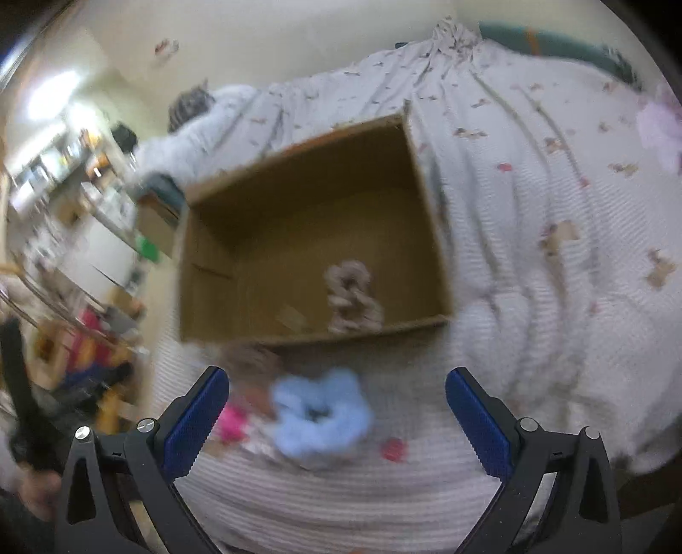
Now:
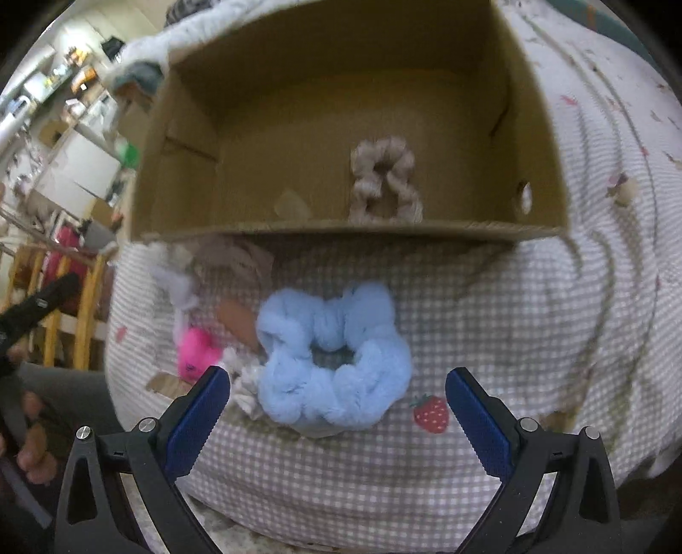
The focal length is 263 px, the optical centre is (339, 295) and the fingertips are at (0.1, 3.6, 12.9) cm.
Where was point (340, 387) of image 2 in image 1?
[325, 432]
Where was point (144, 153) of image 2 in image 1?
[180, 277]
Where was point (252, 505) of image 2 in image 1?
[273, 528]
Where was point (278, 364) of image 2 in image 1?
[286, 421]
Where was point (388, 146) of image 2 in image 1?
[351, 267]
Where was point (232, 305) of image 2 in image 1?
[255, 389]
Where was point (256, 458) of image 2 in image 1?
[275, 490]
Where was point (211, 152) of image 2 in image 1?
[228, 273]
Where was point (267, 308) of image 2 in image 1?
[277, 388]
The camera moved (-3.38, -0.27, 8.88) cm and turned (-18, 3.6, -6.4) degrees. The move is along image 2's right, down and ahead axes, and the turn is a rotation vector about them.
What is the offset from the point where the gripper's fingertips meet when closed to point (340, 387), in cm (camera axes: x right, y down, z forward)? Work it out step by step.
Match in image 1: (325, 432)
Lens distortion: too large to triangulate
Depth by eye ≈ 12.0 cm
Right of the camera ≈ 0.1 cm
Down from the camera ≈ 4.4 cm
Offset = (right, down, depth) − fingertips = (0.1, 4.4, 12.0) − (0.1, 3.6, 12.9) = (0.0, 0.8, -0.9) cm
Between the fingers? yes
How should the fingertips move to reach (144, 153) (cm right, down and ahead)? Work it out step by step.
Match in image 1: (180, 277)
Lens distortion: too large to triangulate
Depth by eye ≈ 15.0 cm
Right of the camera ≈ -16.3 cm
Down from the camera ≈ -11.9 cm
Offset = (right, down, depth) − fingertips = (-16.3, -11.9, 15.0) − (0.1, 3.6, 12.9) = (-16.4, -15.5, 2.1) cm
Between the fingers? no
